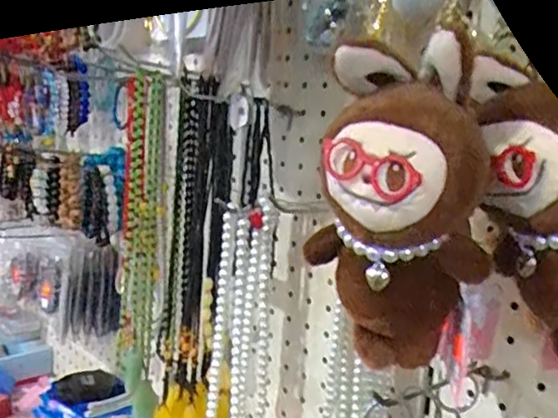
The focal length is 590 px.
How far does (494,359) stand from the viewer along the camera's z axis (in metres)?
0.424

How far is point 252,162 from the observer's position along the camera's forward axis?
0.533 meters

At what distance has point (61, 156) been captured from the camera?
0.705 meters

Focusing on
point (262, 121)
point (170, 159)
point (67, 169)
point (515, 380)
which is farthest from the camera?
point (67, 169)

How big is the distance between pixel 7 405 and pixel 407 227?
0.732 meters

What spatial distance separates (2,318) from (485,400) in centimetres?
85.6

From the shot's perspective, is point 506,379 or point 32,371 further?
point 32,371

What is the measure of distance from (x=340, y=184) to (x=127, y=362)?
0.403 m

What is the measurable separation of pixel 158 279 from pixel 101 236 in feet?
0.353

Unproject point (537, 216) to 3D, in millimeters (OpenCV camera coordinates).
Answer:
(120, 4, 275)

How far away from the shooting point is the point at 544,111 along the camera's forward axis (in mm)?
269

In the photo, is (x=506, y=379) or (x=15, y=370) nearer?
(x=506, y=379)

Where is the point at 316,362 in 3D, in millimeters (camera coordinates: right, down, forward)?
(34, 143, 552)

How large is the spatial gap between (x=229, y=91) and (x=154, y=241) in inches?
8.07

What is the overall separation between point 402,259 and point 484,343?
11.1 centimetres

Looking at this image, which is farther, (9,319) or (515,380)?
(9,319)

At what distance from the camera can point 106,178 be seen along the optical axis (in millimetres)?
732

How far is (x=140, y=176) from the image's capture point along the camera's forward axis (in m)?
0.614

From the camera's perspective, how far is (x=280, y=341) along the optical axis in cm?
58.6

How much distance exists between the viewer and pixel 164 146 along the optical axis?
0.625 m

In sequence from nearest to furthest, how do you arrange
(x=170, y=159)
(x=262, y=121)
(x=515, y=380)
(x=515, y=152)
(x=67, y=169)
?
(x=515, y=152) → (x=515, y=380) → (x=262, y=121) → (x=170, y=159) → (x=67, y=169)

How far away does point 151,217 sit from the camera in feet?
2.023

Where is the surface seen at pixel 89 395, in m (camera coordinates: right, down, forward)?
(-0.236, 0.231, 0.737)
